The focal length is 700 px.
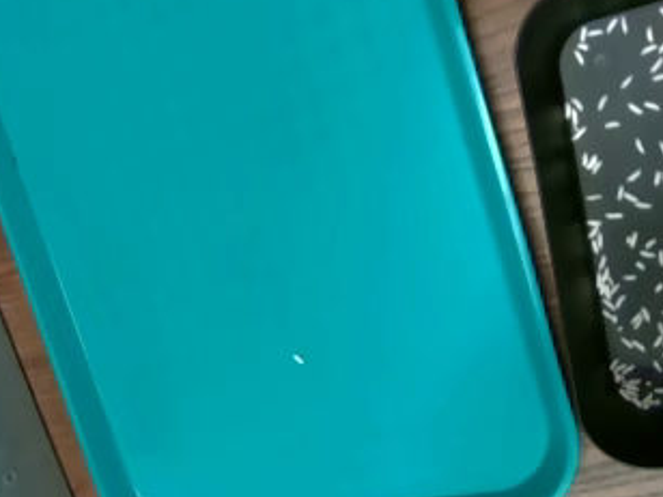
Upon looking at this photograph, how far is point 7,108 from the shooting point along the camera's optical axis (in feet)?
1.431

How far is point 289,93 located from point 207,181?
2.68 inches

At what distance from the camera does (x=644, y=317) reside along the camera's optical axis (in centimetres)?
29.1

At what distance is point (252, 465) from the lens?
0.400m

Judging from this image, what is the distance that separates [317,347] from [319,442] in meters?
0.055

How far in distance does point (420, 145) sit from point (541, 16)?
7.5cm

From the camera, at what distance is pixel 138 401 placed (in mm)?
430

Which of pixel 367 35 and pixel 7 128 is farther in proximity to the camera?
pixel 7 128

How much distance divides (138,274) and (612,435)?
27.1 centimetres

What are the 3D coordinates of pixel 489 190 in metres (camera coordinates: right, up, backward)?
(0.070, 0.025, -0.310)

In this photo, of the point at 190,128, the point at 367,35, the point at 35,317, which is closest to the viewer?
the point at 367,35

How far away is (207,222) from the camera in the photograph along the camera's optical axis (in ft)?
1.261

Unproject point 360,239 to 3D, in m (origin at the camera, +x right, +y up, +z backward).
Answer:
(0.015, 0.004, -0.345)

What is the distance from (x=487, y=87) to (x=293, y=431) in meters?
0.208

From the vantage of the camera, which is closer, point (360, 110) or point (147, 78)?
point (360, 110)

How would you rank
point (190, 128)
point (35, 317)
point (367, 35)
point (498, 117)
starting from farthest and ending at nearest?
point (35, 317) > point (190, 128) > point (367, 35) > point (498, 117)

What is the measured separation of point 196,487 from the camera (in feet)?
1.384

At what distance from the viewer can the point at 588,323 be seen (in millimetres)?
299

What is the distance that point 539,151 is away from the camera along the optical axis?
0.963ft

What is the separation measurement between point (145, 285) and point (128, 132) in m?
0.087

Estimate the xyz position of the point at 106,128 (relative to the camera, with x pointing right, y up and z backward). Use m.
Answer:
(-0.126, 0.067, -0.405)

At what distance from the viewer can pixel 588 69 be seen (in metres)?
0.287
